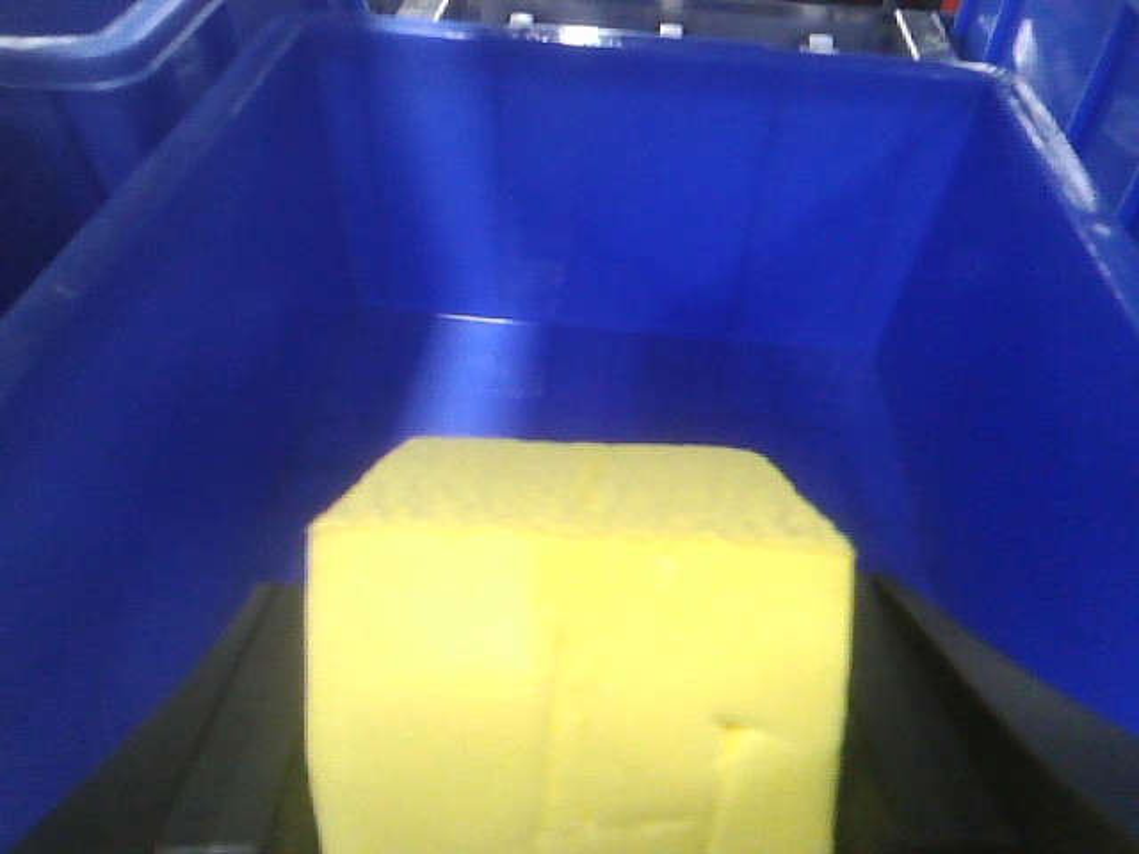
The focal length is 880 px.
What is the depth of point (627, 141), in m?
0.452
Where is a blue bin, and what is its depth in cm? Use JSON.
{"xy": [837, 265], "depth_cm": 48.8}
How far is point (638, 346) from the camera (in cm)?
51.6
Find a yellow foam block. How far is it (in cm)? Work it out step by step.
Location: (579, 648)
Edge pixels: (308, 646), (848, 646)
Apparent span = 848 - 308 = 540 px
True span ≈ 4.9 cm
Depth = focal length × true span / apparent span = 880 × 4.9 / 540 = 8.0 cm
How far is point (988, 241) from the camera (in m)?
0.394
